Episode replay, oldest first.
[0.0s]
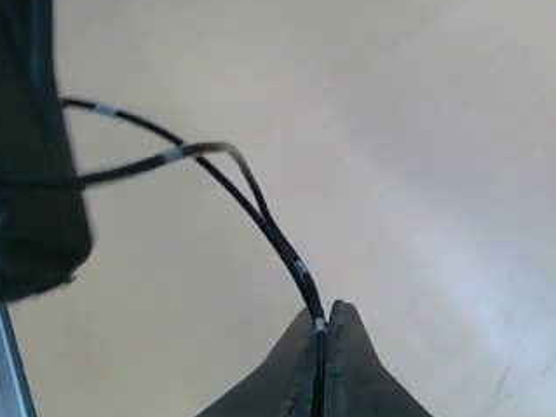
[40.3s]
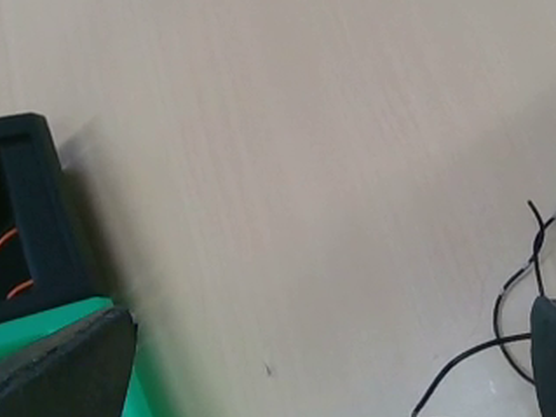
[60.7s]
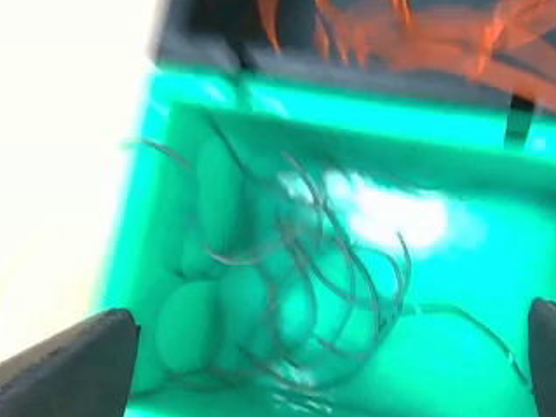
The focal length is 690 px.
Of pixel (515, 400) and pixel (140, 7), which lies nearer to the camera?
pixel (515, 400)
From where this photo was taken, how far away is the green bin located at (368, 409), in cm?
27.7 cm
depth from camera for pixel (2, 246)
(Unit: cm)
32.9 cm
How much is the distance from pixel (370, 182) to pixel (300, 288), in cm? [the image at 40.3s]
5.4 cm
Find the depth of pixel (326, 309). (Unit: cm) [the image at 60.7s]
28.5 cm
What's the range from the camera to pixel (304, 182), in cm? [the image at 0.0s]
37.8 cm
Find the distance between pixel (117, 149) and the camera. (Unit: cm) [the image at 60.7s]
31.7 cm
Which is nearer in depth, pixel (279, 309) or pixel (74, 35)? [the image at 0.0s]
pixel (279, 309)
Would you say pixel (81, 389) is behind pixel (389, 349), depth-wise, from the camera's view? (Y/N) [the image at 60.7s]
N
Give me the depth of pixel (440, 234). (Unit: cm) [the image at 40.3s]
25.7 cm
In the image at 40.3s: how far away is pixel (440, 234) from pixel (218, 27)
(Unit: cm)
16.5 cm
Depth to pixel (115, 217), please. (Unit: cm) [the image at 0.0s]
42.4 cm
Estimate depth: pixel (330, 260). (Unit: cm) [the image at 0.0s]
34.7 cm
